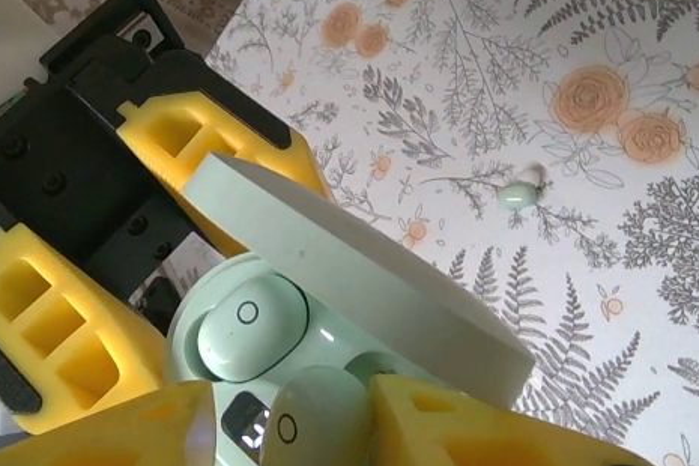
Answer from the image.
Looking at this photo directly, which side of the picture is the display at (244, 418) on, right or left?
left

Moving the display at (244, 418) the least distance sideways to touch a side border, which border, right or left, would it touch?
left

